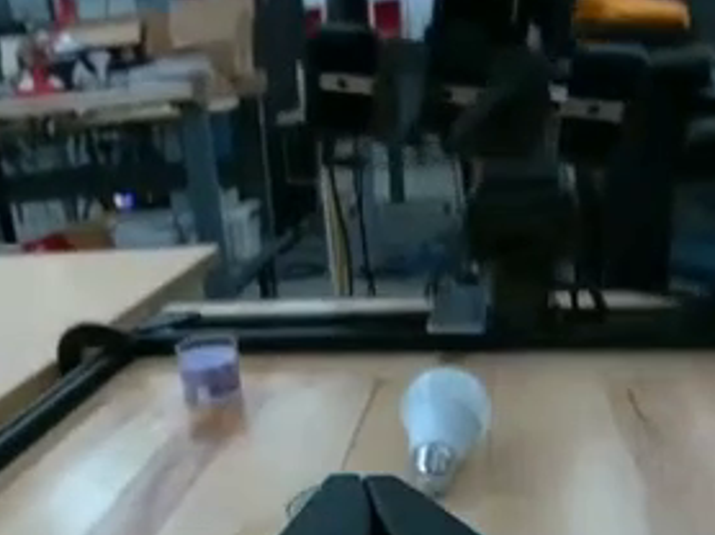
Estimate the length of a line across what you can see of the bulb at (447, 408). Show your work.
Real size ≈ 6.9 cm
Edges: (411, 463), (470, 375)
Size in the image = √((470 - 411)² + (463 - 375)²) = 106 px
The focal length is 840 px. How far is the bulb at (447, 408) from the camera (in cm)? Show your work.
Distance from the camera = focal length · real size / size in the image = 840 · 6.9 / 106 = 54.7 cm
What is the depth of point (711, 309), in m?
0.683
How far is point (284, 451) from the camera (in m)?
0.577
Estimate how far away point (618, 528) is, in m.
0.446
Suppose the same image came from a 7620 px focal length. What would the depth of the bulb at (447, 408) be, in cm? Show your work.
Distance from the camera = focal length · real size / size in the image = 7620 · 6.9 / 106 = 496.0 cm
